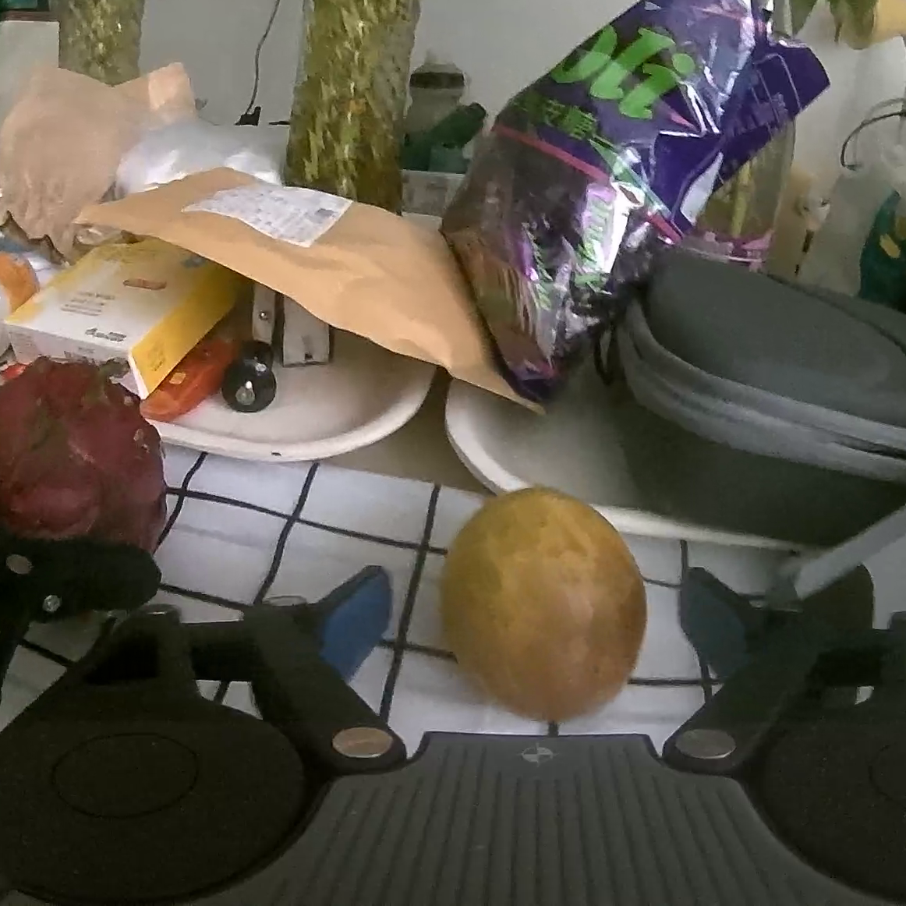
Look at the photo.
Would a sticker reading 'bigger of the pair' be misplaced if it went on the yellow-brown fruit at (541, 594) rather than the purple bag at (597, 168)? yes
If your backpack had only a little room left, which would be harder to squeeze in: the yellow-brown fruit at (541, 594) or the purple bag at (597, 168)? the purple bag
